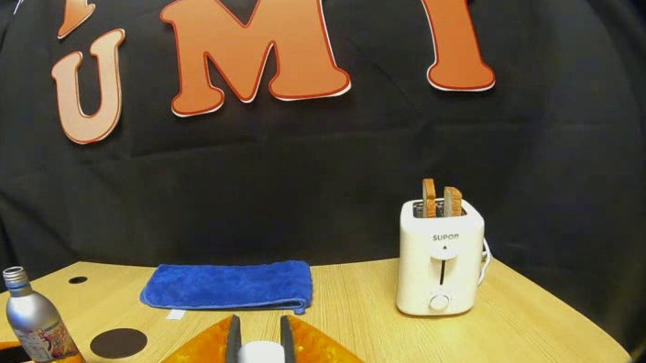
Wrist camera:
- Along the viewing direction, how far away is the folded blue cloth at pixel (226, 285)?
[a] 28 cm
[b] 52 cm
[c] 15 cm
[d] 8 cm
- b
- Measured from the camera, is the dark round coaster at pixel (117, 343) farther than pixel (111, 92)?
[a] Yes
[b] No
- b
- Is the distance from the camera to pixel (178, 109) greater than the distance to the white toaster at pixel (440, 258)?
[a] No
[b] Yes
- b
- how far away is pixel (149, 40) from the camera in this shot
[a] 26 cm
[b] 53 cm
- b
